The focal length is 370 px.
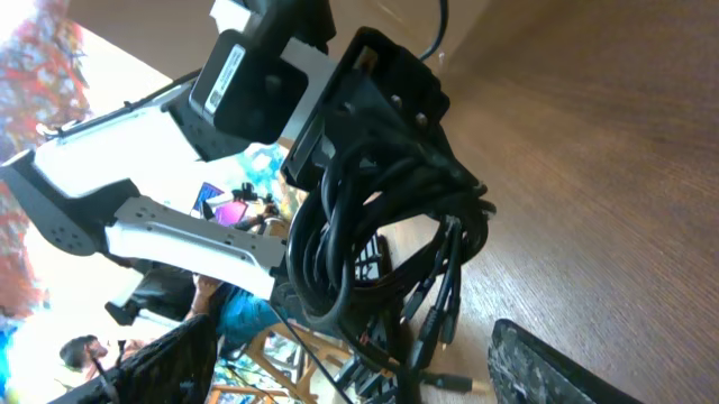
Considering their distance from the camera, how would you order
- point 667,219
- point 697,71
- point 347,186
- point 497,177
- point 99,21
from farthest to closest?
point 99,21, point 497,177, point 697,71, point 667,219, point 347,186

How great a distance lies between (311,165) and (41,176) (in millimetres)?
323

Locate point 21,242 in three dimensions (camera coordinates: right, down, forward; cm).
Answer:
(-213.6, 26.4, 231.0)

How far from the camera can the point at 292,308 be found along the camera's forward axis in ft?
1.381

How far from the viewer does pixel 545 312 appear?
0.294 m

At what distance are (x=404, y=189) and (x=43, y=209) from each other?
398 millimetres

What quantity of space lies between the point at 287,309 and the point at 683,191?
37.7cm

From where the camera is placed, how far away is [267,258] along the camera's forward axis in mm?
427

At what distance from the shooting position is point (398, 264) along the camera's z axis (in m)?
0.563

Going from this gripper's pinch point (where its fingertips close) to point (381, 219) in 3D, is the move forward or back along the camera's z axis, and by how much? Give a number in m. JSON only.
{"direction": "forward", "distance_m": 0.063}

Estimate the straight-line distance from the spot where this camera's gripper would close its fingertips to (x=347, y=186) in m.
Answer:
0.076

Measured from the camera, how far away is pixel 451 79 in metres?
0.787

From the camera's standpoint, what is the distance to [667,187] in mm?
257

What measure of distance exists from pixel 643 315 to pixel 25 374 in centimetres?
376.6

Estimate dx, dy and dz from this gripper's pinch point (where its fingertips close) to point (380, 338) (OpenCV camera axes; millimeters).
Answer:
(29, 129, 341)

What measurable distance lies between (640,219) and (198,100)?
11.85 inches

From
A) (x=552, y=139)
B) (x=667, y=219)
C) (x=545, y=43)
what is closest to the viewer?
(x=667, y=219)

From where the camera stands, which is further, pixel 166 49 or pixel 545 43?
pixel 166 49

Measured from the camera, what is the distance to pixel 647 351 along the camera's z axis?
0.218 metres

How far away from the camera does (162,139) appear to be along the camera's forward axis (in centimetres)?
30.8

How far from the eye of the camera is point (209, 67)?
16.2 cm

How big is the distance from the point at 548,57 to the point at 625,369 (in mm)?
405

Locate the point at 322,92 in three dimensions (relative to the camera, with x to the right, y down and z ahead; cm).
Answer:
(-1.9, -6.2, 20.7)

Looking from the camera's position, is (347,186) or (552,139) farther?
(552,139)

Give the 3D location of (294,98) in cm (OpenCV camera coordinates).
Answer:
(-3.1, -5.3, 18.6)

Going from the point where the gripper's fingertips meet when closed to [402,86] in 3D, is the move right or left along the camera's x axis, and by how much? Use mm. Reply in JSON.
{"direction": "right", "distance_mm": 28}
